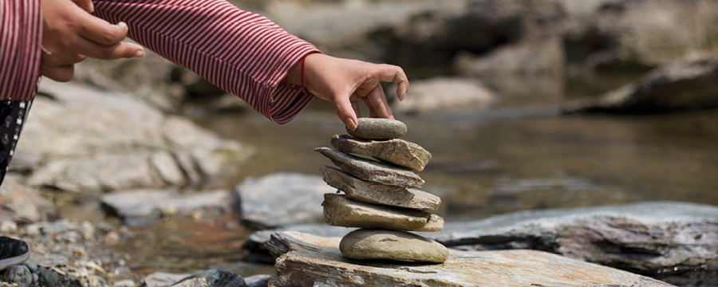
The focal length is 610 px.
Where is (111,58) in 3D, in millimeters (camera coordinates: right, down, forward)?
(-667, -229, 1636)

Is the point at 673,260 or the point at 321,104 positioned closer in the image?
the point at 673,260

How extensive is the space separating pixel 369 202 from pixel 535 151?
5.15m

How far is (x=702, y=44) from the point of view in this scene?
51.0 feet

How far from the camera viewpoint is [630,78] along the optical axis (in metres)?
14.5

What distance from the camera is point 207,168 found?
5.86 meters

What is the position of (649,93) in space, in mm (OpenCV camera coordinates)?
(4373, -750, 9133)

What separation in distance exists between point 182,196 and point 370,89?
9.43ft

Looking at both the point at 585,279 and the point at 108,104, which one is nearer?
the point at 585,279

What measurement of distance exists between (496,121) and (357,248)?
7.77 metres

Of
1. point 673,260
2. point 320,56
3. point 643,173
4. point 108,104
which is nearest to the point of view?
point 320,56

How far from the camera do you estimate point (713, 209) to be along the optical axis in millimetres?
3166

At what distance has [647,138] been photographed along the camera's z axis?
298 inches

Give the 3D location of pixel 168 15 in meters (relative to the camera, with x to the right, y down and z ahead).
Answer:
(-0.68, -0.46, 2.16)

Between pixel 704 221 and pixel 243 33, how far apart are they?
7.55 feet

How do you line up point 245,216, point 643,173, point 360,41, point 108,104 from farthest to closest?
1. point 360,41
2. point 108,104
3. point 643,173
4. point 245,216

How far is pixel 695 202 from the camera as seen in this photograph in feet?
14.7

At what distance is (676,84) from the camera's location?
8.91 meters

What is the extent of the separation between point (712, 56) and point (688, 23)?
8363 mm

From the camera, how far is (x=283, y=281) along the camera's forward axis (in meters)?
2.21

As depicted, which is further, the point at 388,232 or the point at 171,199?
the point at 171,199

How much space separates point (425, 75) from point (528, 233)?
14.1m

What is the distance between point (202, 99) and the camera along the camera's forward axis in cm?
1424
